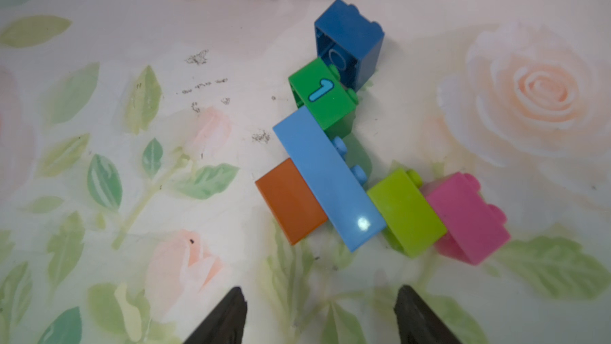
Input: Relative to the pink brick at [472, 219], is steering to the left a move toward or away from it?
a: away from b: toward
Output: a
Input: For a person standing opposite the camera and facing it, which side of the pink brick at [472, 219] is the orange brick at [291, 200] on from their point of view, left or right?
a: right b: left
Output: a
